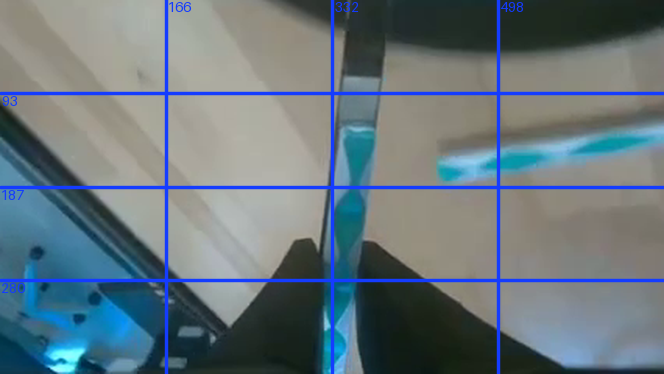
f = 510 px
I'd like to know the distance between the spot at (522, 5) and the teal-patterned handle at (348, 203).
approximately 120 mm
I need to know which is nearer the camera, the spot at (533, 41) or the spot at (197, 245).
the spot at (533, 41)
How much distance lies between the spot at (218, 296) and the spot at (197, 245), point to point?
approximately 66 mm
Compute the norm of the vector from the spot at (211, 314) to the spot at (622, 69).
approximately 338 mm
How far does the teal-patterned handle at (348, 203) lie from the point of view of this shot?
approximately 93 mm
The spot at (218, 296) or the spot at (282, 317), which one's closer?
the spot at (282, 317)
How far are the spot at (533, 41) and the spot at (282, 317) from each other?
approximately 152 mm
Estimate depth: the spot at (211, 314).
approximately 414 mm
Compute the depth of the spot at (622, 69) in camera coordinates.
approximately 189 mm
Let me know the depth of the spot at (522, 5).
approximately 175 mm
